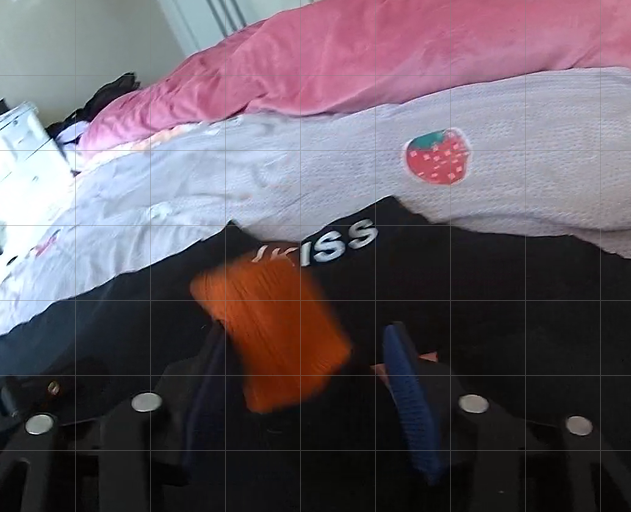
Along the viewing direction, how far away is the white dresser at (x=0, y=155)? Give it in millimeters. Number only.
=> 1145
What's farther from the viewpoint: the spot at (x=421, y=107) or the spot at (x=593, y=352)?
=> spot at (x=421, y=107)
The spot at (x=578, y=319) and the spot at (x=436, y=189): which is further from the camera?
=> spot at (x=436, y=189)
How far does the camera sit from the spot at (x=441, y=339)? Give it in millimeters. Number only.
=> 174
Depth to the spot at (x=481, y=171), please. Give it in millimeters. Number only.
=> 266
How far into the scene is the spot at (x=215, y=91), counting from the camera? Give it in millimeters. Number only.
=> 614
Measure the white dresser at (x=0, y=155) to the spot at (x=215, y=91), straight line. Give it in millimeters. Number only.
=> 1296
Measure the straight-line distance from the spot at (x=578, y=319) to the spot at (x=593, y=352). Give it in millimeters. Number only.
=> 21
